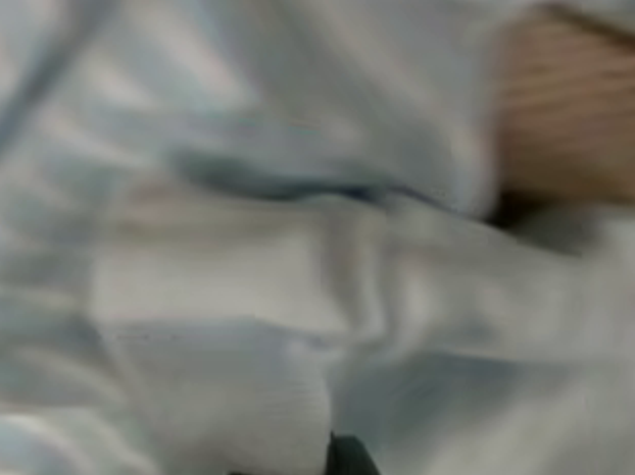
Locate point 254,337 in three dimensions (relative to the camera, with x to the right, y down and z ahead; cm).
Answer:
(-1.0, 1.5, 10.1)

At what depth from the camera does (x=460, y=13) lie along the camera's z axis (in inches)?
4.25

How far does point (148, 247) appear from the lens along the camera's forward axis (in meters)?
0.102

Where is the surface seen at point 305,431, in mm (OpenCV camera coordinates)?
(-2, 29, 100)

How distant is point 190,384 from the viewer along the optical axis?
0.101m

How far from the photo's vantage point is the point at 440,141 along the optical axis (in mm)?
112

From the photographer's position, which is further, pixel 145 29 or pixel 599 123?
pixel 599 123

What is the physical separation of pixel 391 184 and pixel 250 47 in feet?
0.107

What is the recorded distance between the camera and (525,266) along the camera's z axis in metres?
0.115

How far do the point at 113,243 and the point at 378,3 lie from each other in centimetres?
5.6

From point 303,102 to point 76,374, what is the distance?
5.6 centimetres

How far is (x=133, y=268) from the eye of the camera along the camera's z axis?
10.1 cm

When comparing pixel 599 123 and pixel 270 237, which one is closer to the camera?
pixel 270 237

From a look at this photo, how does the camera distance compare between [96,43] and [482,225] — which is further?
[482,225]

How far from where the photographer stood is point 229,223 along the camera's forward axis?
103mm

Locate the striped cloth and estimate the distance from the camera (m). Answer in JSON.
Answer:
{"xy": [78, 164], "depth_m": 0.100}

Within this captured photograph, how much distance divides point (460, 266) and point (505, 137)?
0.026 metres

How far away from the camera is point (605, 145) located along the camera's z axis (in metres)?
0.125
